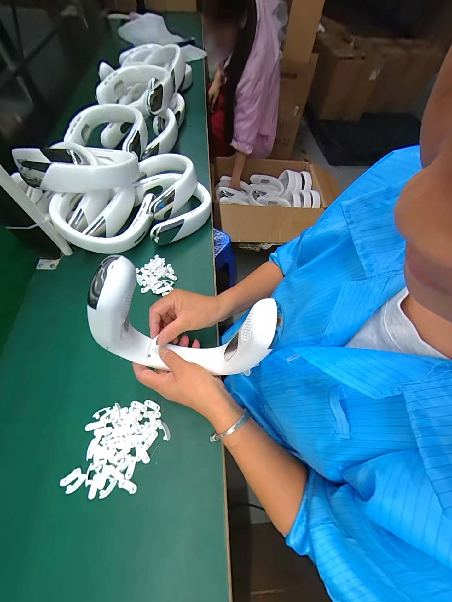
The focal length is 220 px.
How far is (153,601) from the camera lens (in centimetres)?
28.0

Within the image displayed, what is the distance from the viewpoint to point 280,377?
29.5cm

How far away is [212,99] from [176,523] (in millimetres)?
1914

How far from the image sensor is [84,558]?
291mm

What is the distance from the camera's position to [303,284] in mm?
299

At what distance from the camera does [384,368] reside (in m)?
0.169

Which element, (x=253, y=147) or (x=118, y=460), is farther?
(x=253, y=147)

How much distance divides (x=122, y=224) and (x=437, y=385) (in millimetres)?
610

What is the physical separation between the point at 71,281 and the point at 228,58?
1.338m

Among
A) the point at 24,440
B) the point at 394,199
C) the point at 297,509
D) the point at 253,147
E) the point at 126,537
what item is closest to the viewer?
the point at 394,199

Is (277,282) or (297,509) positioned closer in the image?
(297,509)

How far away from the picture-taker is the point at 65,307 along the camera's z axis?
0.438 meters

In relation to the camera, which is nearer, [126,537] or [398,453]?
[398,453]

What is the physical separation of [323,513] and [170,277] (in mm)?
444

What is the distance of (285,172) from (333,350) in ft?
5.227

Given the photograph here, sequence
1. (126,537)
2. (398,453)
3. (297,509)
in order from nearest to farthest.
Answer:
(398,453)
(297,509)
(126,537)

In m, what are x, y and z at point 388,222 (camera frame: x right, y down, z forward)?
(0.139, -0.067, 0.190)

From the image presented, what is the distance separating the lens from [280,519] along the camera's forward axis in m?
0.278

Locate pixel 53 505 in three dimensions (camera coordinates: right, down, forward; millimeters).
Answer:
(-242, 288, 312)

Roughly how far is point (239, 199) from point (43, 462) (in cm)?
144.2

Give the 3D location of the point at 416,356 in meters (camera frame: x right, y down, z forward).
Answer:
(0.136, 0.040, 0.159)

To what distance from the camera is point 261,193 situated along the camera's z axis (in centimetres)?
143.9

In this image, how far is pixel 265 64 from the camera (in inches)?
43.19
